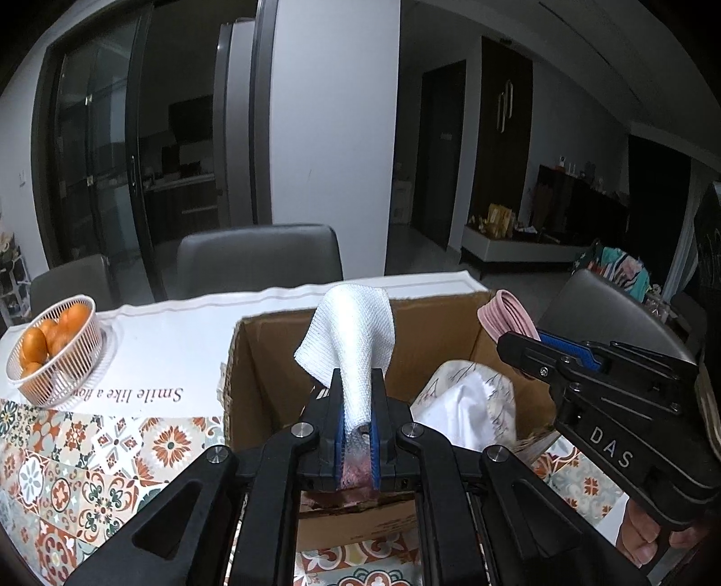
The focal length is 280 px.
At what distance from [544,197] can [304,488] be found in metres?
2.90

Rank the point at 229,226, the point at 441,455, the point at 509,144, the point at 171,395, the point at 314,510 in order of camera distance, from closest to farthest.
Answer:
the point at 441,455 → the point at 314,510 → the point at 171,395 → the point at 229,226 → the point at 509,144

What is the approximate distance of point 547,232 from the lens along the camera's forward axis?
7.649 ft

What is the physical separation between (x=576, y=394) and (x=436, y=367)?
20.9cm

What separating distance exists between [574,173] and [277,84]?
3.19 metres

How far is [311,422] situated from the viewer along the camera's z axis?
8.6 cm

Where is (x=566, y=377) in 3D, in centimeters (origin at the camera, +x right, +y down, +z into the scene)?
(8.0, 2.7, 8.2)

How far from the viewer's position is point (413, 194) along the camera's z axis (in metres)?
3.29

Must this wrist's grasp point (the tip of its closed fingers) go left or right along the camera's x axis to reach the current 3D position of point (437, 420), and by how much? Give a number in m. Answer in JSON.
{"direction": "right", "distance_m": 0.061}

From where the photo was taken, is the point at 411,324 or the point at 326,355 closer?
the point at 326,355

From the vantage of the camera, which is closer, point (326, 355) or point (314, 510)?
point (314, 510)

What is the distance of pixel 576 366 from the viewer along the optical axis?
8.4 cm

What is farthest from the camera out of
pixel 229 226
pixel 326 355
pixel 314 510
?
pixel 229 226

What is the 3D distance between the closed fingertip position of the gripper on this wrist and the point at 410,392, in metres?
0.18

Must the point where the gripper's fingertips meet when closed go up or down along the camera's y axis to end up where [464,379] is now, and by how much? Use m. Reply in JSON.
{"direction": "down", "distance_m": 0.028}

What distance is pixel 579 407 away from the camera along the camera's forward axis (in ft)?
0.21

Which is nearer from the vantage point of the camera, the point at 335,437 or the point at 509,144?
the point at 335,437

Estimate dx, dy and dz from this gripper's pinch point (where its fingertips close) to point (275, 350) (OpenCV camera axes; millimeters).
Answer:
(-64, 0, 81)

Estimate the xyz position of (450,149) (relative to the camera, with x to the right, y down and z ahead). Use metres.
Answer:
(0.947, -1.597, 2.378)

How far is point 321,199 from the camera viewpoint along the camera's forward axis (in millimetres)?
1226

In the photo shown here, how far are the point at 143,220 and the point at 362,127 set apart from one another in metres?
1.20

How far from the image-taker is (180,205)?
2.54m

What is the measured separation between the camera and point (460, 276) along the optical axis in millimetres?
614

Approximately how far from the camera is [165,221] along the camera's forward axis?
2565 millimetres

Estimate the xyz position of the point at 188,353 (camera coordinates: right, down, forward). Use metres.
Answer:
(-0.258, 0.071, 0.363)

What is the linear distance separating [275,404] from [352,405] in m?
0.18

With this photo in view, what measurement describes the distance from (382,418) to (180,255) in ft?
1.91
